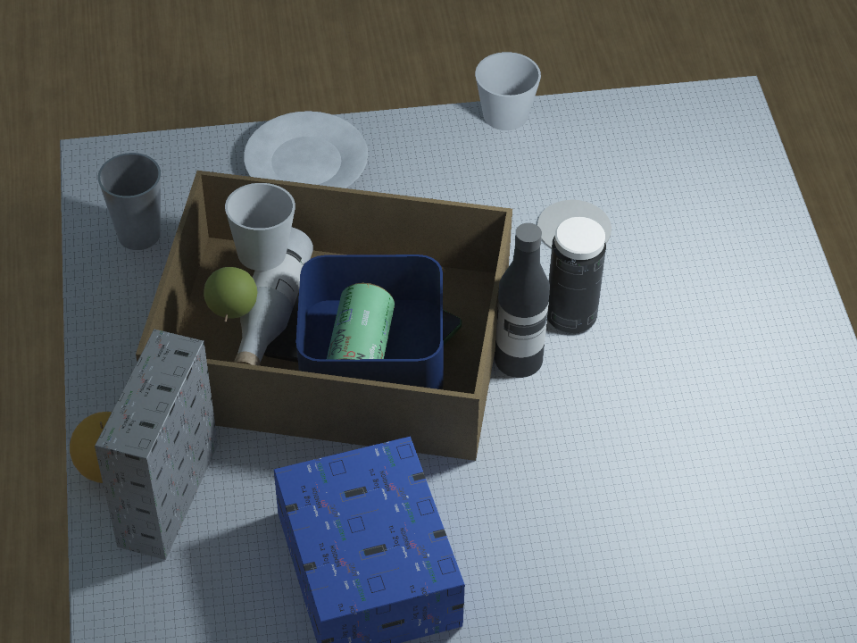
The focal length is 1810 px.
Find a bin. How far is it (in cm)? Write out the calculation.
Pixel: (407, 321)
Opposite edges: (297, 321), (442, 321)
Apparent size = 442 - 297 = 145 px
Physical size ~ 18.2 cm
Depth = focal length * physical size / apparent size = 1810 * 18.2 / 145 = 227.2 cm
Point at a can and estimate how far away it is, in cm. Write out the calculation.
Pixel: (361, 322)
Opposite edges: (335, 318), (388, 329)
Apparent size = sqrt((388 - 335)**2 + (329 - 318)**2) = 54 px
Physical size ~ 6.4 cm
Depth = focal length * physical size / apparent size = 1810 * 6.4 / 54 = 214.5 cm
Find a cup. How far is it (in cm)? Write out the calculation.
Pixel: (261, 224)
Opposite edges: (254, 183), (275, 267)
Apparent size = sqrt((275 - 254)**2 + (267 - 183)**2) = 87 px
Physical size ~ 10.6 cm
Depth = focal length * physical size / apparent size = 1810 * 10.6 / 87 = 220.5 cm
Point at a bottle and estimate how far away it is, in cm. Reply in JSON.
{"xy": [273, 300], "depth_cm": 219.2}
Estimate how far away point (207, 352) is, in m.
2.241
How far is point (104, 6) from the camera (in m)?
4.000
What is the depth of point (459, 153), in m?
2.471
